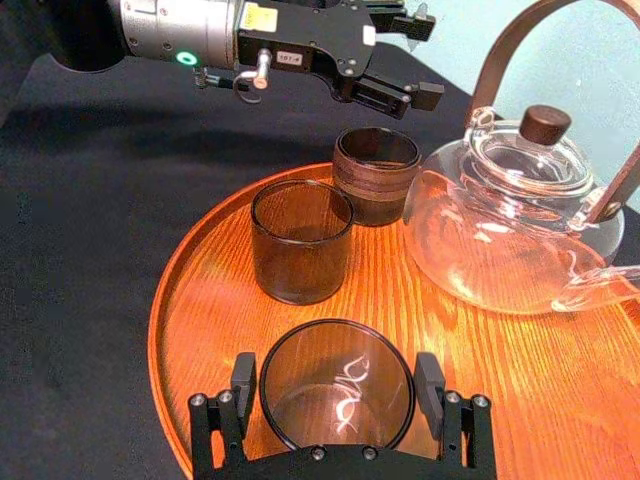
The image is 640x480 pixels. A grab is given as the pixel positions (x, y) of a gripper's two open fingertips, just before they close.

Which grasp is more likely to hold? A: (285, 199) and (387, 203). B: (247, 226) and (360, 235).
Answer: B

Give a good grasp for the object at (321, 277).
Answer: [[238, 239], [365, 243]]

